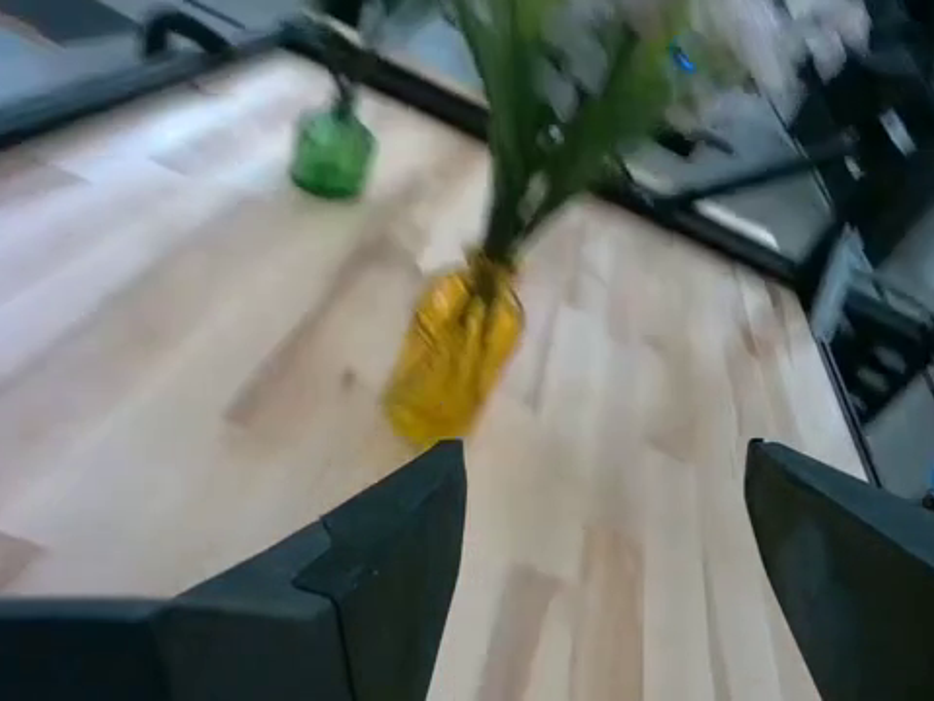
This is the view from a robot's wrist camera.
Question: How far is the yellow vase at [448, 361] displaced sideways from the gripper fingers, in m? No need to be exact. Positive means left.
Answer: 0.07

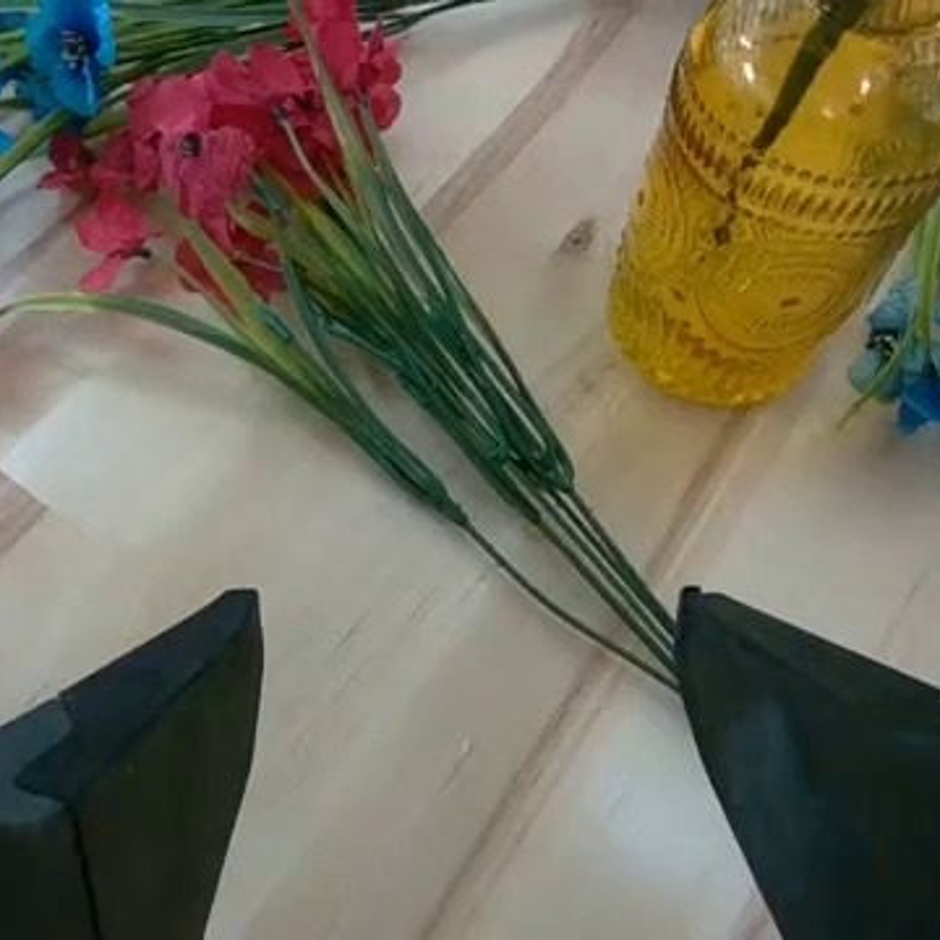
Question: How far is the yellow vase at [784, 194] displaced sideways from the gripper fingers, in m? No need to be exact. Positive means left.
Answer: -0.07

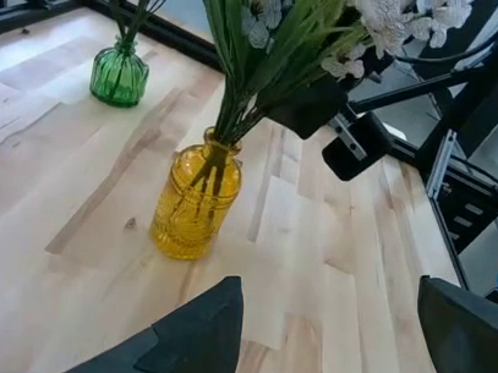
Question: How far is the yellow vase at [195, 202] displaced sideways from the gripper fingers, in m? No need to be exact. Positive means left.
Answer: 0.10

